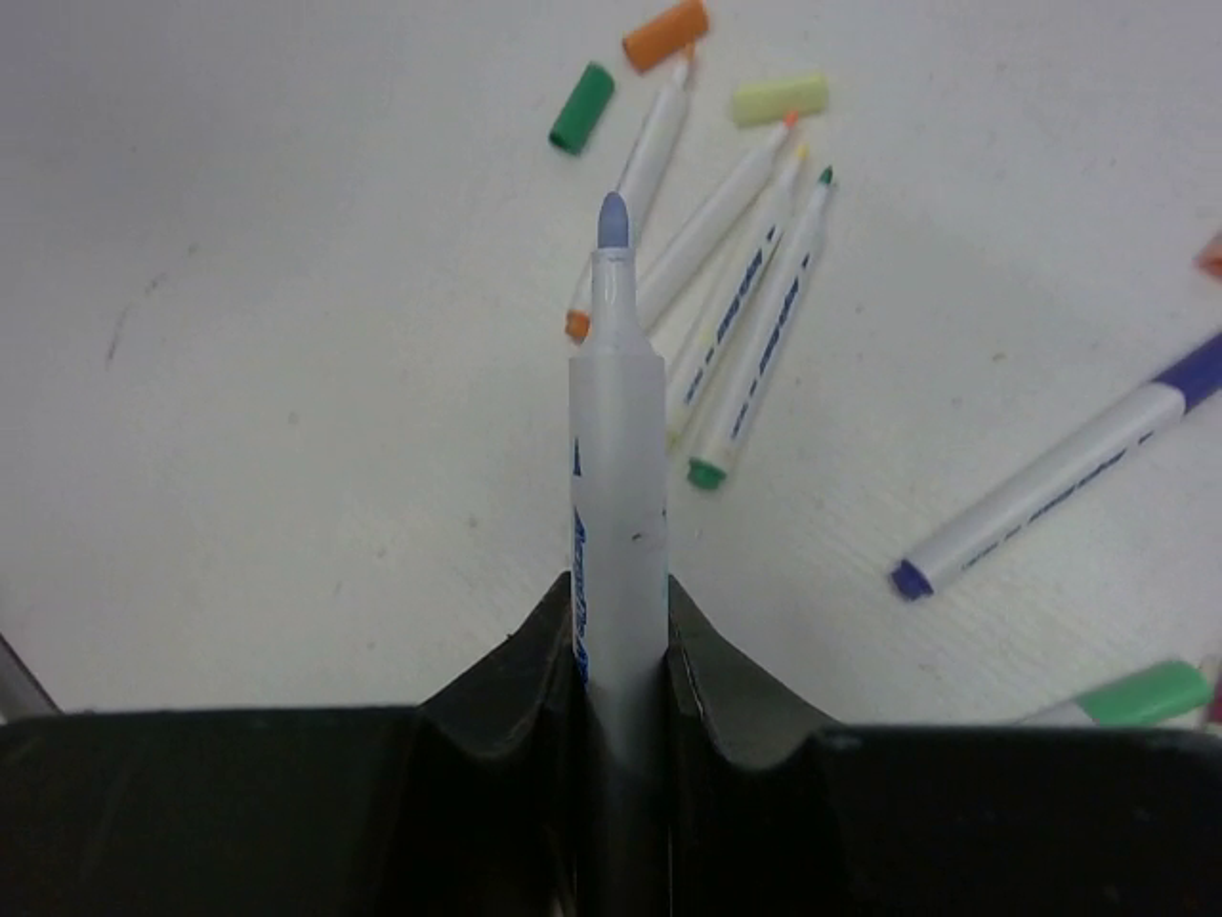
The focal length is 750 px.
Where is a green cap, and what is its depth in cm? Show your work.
Location: (579, 115)
Edges: (562, 148), (604, 68)
Apparent span = sqrt((604 - 562)**2 + (148 - 68)**2) = 90 px
Actual span ~ 3.3 cm
Depth = focal length * actual span / apparent span = 750 * 3.3 / 90 = 27.5 cm
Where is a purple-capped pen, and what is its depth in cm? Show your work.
Location: (1186, 383)
Edges: (1050, 449), (1079, 490)
Apparent span = sqrt((1079 - 1050)**2 + (490 - 449)**2) = 50 px
Actual span ~ 1.4 cm
Depth = focal length * actual span / apparent span = 750 * 1.4 / 50 = 21.0 cm
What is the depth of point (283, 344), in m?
0.289
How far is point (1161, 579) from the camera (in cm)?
20.9
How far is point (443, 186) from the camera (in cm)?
28.3
